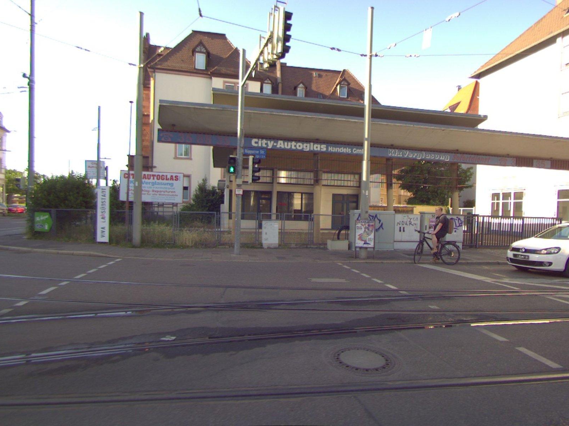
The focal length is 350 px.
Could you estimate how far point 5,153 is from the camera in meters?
61.7

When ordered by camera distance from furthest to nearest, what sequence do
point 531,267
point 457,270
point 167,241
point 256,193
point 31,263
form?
point 256,193 → point 167,241 → point 531,267 → point 457,270 → point 31,263

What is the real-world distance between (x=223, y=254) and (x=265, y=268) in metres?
2.79

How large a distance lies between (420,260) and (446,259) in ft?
3.76

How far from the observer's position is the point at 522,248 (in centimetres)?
955

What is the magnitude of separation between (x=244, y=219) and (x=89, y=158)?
11892mm

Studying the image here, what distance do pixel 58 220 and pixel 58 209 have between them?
18.1 inches

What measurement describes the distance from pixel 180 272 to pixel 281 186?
18492mm

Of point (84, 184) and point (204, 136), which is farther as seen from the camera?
point (84, 184)

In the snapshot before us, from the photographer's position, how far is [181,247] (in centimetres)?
1173

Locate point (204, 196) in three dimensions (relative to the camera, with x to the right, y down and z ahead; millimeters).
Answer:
(-5918, -1205, 26008)

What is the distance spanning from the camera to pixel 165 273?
24.0 ft

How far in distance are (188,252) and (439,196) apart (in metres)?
32.5

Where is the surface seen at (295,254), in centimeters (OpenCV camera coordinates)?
(36, 130, 1130)

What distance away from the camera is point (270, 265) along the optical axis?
8.74m

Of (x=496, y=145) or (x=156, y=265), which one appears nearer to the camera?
(x=156, y=265)

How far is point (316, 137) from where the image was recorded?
47.3 feet

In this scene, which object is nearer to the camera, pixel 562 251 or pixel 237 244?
pixel 562 251

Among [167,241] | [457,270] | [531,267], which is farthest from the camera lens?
[167,241]

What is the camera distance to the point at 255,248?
1198 cm

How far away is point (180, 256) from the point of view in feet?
32.6

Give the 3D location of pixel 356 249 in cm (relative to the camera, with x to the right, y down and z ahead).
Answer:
(264, 127, 1273)

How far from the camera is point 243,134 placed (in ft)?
45.5
